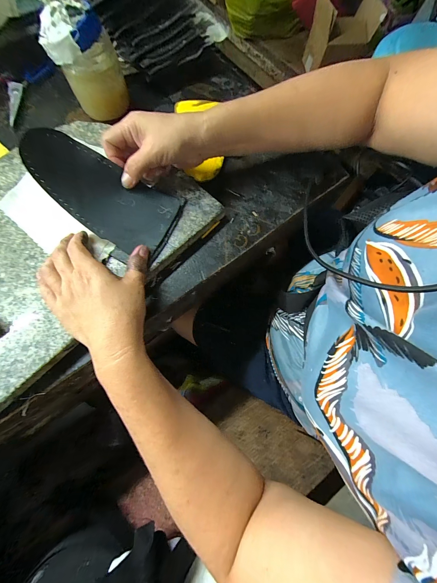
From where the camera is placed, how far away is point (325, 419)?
20.5 cm

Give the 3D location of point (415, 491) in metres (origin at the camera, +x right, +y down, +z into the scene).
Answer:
(0.112, 0.113, 0.135)

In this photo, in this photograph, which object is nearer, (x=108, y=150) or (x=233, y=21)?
(x=108, y=150)

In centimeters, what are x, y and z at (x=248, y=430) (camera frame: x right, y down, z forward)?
(6.0, 28.4, 48.5)

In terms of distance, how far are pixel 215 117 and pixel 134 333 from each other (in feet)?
0.800

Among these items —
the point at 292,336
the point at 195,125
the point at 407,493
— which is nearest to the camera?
the point at 407,493

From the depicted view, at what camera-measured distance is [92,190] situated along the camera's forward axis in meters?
0.270

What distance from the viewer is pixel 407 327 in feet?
0.604

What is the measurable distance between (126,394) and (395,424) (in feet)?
0.646

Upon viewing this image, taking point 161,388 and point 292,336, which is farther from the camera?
point 292,336

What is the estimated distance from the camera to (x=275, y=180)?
34.5 centimetres

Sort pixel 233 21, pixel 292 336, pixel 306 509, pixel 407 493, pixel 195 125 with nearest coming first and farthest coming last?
pixel 407 493 → pixel 306 509 → pixel 195 125 → pixel 292 336 → pixel 233 21

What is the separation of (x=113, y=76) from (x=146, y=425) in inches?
17.10

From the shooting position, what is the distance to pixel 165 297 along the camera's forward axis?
0.291m

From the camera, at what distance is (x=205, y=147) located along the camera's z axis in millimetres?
276

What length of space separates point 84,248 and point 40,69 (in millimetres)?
382

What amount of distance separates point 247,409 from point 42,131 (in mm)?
538

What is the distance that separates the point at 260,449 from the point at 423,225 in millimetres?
473

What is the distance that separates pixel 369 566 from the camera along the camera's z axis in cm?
12.9

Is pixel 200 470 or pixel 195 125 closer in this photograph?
pixel 200 470

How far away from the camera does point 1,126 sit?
363mm

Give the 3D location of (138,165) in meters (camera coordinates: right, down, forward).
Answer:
(-0.090, -0.141, 0.266)

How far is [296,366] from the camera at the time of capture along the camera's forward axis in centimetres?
34.6
